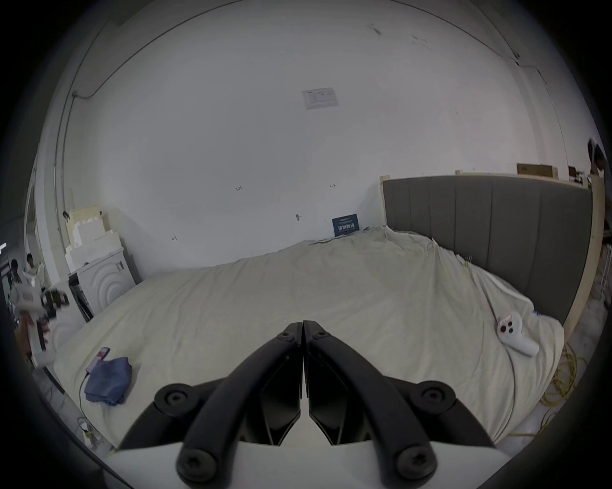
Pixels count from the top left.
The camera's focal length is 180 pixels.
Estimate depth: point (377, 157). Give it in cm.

110.0

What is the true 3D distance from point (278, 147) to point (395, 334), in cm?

116.4

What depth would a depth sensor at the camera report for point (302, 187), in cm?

114.2

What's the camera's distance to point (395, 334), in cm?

33.9

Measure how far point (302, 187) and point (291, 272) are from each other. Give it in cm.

61.0

